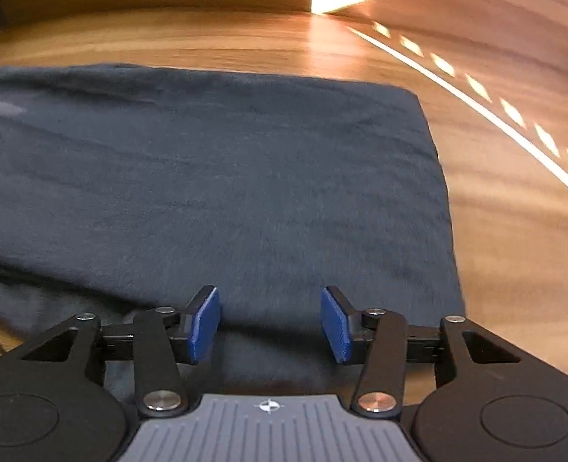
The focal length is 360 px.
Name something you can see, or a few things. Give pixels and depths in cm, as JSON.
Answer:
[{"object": "wooden table", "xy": [525, 245], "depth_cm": 25.0}]

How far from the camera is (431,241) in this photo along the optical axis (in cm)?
21.8

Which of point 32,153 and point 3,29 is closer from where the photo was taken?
point 32,153

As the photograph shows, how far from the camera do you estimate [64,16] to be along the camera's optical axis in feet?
1.380

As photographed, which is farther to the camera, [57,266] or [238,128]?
[238,128]

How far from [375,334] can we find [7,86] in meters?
0.350

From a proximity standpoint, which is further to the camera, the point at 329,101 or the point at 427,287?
the point at 329,101

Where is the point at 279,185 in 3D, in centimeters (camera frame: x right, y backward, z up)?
(-0.3, -22.9, 2.9)

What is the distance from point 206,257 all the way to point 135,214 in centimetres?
5.3

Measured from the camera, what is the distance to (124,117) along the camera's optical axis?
0.244 m

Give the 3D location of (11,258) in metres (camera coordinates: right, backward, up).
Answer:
(-0.164, -0.173, -0.020)

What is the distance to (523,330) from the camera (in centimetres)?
21.5

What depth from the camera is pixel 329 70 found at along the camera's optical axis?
0.345 meters

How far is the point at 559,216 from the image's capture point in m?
0.265

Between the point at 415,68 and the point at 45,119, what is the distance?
374mm

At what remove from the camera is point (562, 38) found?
35.9cm

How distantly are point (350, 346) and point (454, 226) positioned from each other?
8.02 inches

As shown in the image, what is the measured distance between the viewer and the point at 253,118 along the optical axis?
0.261 meters
